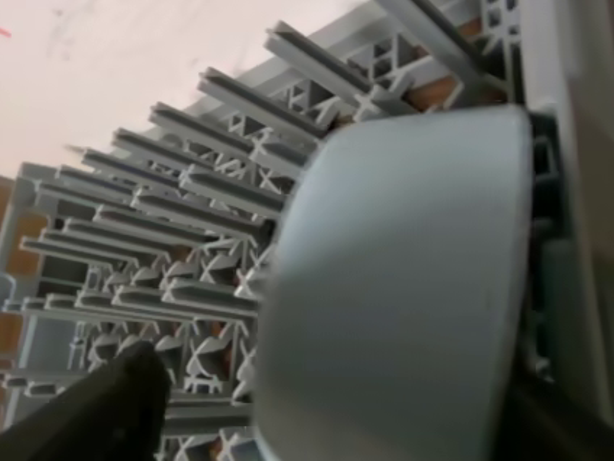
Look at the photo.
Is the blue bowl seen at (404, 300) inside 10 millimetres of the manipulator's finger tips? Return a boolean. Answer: false
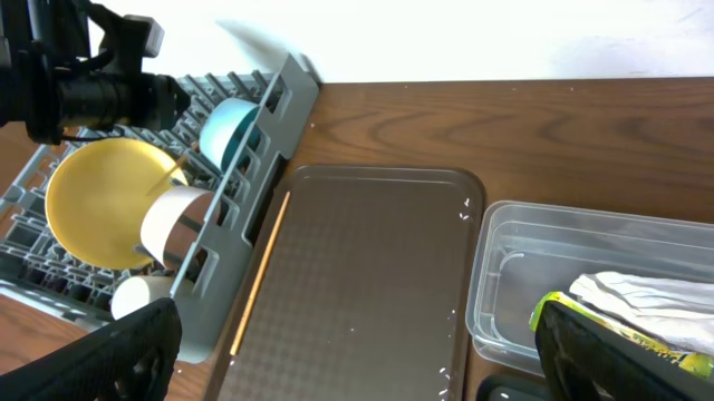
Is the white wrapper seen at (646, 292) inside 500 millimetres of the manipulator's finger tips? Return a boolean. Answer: true
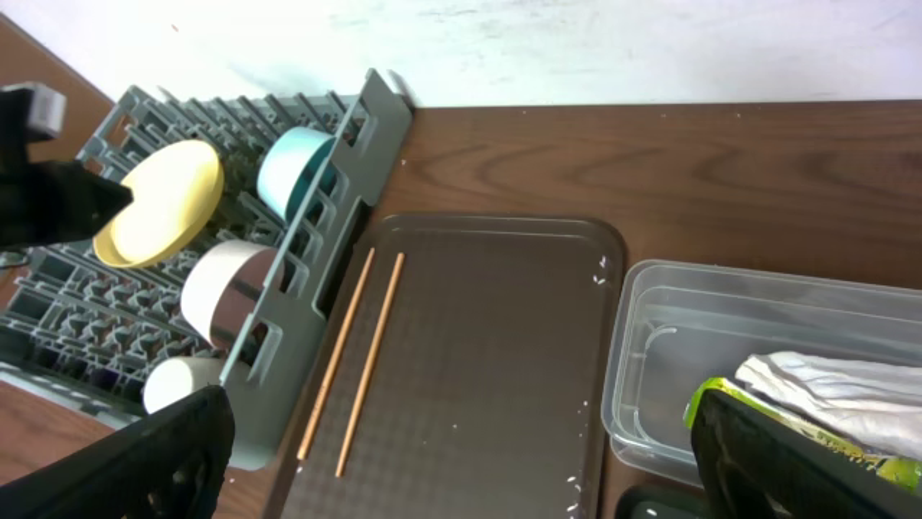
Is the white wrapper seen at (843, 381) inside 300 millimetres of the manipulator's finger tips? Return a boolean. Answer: false
